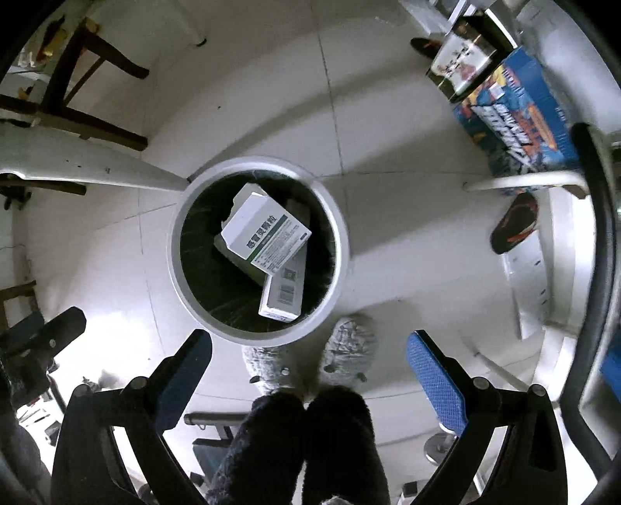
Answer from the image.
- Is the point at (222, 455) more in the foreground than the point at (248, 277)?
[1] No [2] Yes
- 1
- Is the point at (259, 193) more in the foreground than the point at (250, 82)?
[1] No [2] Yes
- 2
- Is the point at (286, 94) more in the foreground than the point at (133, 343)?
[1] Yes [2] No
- 1
